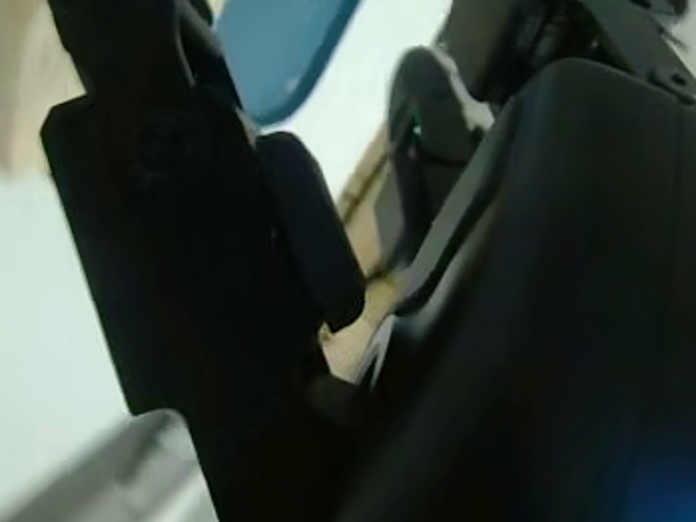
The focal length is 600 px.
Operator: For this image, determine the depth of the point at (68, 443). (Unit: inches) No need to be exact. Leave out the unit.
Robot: 24
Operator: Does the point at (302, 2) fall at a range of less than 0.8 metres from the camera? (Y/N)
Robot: Y
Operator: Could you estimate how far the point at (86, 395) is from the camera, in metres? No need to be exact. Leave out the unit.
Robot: 0.57
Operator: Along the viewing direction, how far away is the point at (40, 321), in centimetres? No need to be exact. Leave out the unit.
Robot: 41
